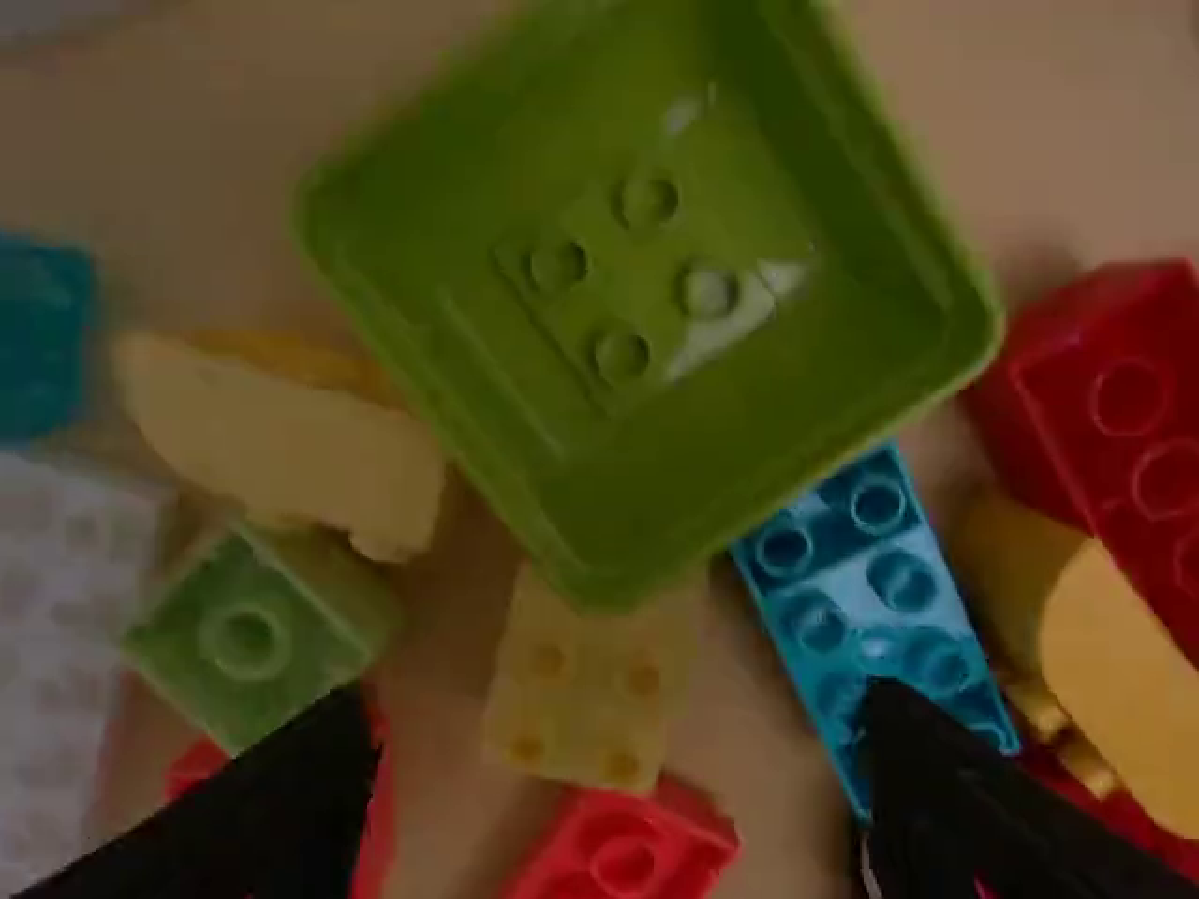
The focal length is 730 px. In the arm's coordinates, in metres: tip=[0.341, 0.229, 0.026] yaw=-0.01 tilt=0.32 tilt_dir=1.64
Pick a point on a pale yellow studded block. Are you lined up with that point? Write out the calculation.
Pale yellow studded block: pixel (598, 682)
Going straight down, the gripper lands at: (623, 629)
Gap right in the picture ≈ -0.004 m
Gap up in the picture ≈ -0.010 m
Picture right, in the arm's axes = (cos(yaw), sin(yaw)) = (cos(-0.01), sin(-0.01)) = (1.000, -0.010)
Picture up, in the arm's axes = (-sin(yaw), cos(yaw)) = (0.010, 1.000)
Move = gap right × picture right + gap up × picture up = -0.004 × (1.000, -0.010) + (-0.010) × (0.010, 1.000) = (-0.004, -0.010) m
Target = tip + move = (0.341, 0.229) + (-0.004, -0.010) = (0.337, 0.219) m
Distance to move = √((-0.004)² + (-0.010)²) = 0.011 m
Lined up (within 0.02 m)? 0.011 < 0.02, so yes
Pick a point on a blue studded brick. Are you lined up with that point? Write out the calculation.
Blue studded brick: pixel (872, 600)
Going straight down, the gripper lands at: (623, 629)
Gap right in the picture ≈ 0.043 m
Gap up in the picture ≈ 0.005 m
Picture right, in the arm's axes = (cos(yaw), sin(yaw)) = (cos(-0.01), sin(-0.01)) = (1.000, -0.010)
Picture up, in the arm's axes = (-sin(yaw), cos(yaw)) = (0.010, 1.000)
Move = gap right × picture right + gap up × picture up = 0.043 × (1.000, -0.010) + 0.005 × (0.010, 1.000) = (0.043, 0.005) m
Target = tip + move = (0.341, 0.229) + (0.043, 0.005) = (0.384, 0.234) m
Distance to move = √(0.043² + 0.005²) = 0.043 m
Lined up (within 0.02 m)? 0.043 ≥ 0.02, so no
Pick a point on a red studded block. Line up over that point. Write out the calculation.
Red studded block: pixel (630, 843)
Going straight down, the gripper lands at: (623, 629)
Gap right in the picture ≈ 0.001 m
Gap up in the picture ≈ -0.048 m
Picture right, in the arm's axes = (cos(yaw), sin(yaw)) = (cos(-0.01), sin(-0.01)) = (1.000, -0.010)
Picture up, in the arm's axes = (-sin(yaw), cos(yaw)) = (0.010, 1.000)
Move = gap right × picture right + gap up × picture up = 0.001 × (1.000, -0.010) + (-0.048) × (0.010, 1.000) = (0.001, -0.048) m
Target = tip + move = (0.341, 0.229) + (0.001, -0.048) = (0.342, 0.181) m
Distance to move = √(0.001² + (-0.048)²) = 0.048 m
Lined up before the move (within 0.02 m)? 0.048 ≥ 0.02, so no
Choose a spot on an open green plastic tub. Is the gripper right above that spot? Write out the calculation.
Open green plastic tub: pixel (647, 300)
Going straight down, the gripper lands at: (623, 629)
Gap right in the picture ≈ 0.004 m
Gap up in the picture ≈ 0.055 m
Picture right, in the arm's axes = (cos(yaw), sin(yaw)) = (cos(-0.01), sin(-0.01)) = (1.000, -0.010)
Picture up, in the arm's axes = (-sin(yaw), cos(yaw)) = (0.010, 1.000)
Move = gap right × picture right + gap up × picture up = 0.004 × (1.000, -0.010) + 0.055 × (0.010, 1.000) = (0.005, 0.055) m
Target = tip + move = (0.341, 0.229) + (0.005, 0.055) = (0.346, 0.284) m
Distance to move = √(0.005² + 0.055²) = 0.055 m
Lined up (within 0.02 m)? 0.055 ≥ 0.02, so no
